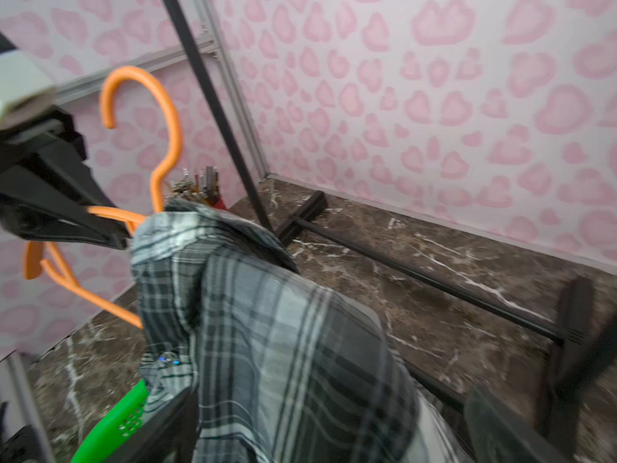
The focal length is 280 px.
1. Estimate the straight-line distance from the gripper tips to the plaid cloth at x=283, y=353.
a. 0.06 m b. 0.03 m
a.
